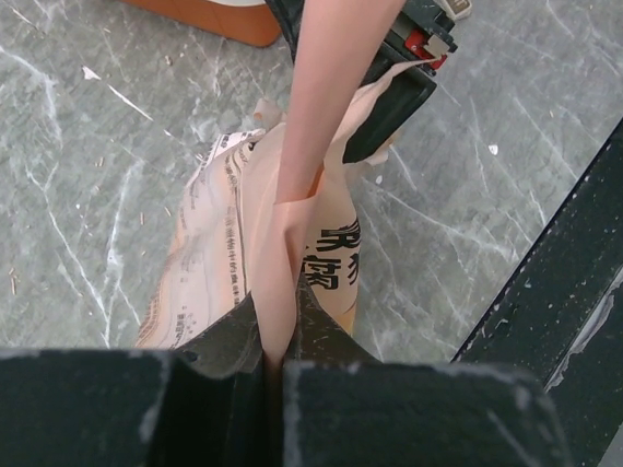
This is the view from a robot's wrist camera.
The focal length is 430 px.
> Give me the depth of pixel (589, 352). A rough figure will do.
Approximately 33 cm
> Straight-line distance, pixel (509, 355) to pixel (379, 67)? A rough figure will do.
Approximately 25 cm
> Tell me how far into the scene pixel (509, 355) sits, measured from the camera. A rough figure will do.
Approximately 33 cm
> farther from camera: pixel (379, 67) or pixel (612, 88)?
Pixel (612, 88)
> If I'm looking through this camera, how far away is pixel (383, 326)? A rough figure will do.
Approximately 34 cm
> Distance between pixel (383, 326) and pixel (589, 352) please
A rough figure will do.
Approximately 16 cm
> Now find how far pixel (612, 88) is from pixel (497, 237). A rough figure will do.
Approximately 19 cm
